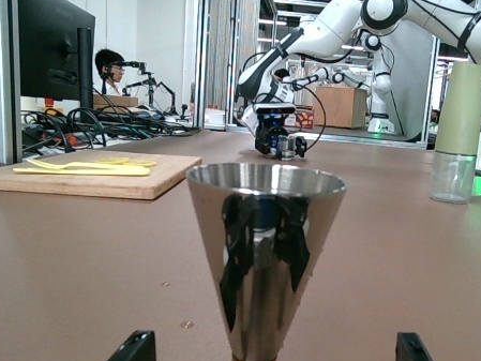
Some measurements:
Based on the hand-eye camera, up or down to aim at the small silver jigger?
up
